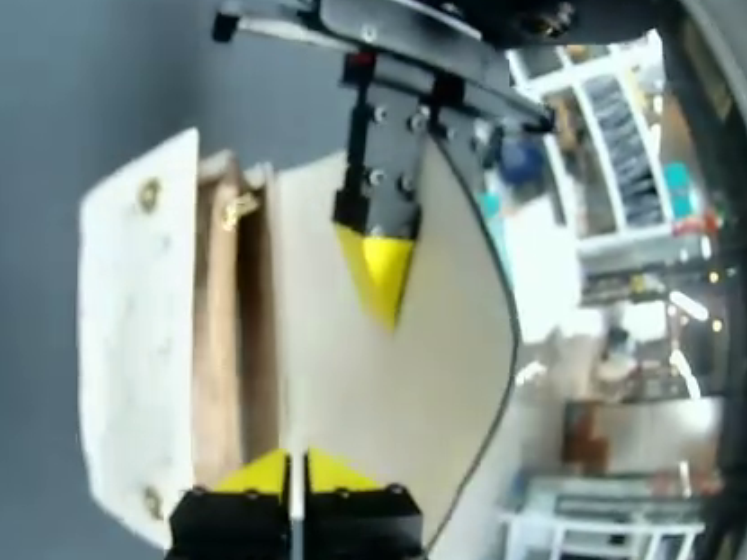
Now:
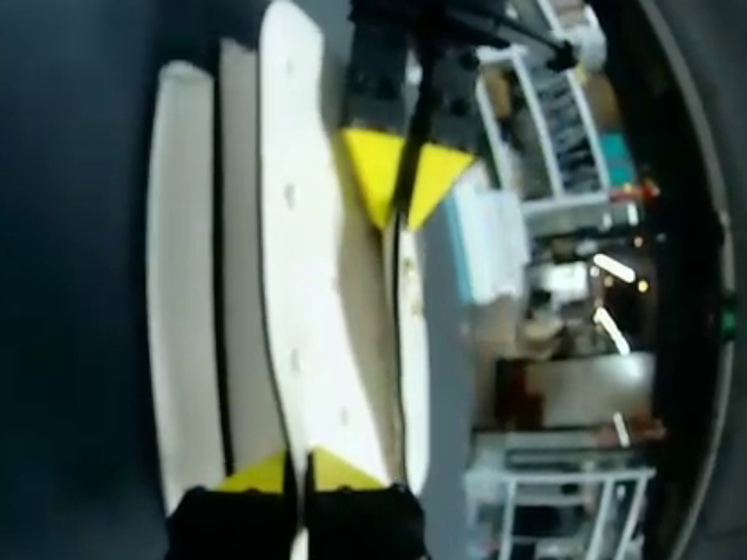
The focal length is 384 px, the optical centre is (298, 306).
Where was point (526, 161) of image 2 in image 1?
[591, 194]
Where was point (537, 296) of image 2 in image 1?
[614, 335]
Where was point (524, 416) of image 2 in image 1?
[588, 461]
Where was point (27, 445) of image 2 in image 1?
out of view
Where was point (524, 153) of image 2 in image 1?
[589, 186]
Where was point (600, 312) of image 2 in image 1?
[675, 354]
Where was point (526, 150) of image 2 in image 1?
[592, 182]
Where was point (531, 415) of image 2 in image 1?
[594, 459]
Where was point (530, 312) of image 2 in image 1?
[606, 352]
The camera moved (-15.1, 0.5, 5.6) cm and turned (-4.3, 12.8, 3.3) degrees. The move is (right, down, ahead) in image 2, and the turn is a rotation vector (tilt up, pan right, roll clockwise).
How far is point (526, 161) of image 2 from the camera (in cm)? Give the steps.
Match in image 1: (591, 194)
Lens distortion: too large to triangulate
Estimated depth ~ 233.8 cm
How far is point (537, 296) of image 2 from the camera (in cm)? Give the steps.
Match in image 1: (614, 335)
Lens distortion: too large to triangulate
Estimated depth ~ 373.2 cm
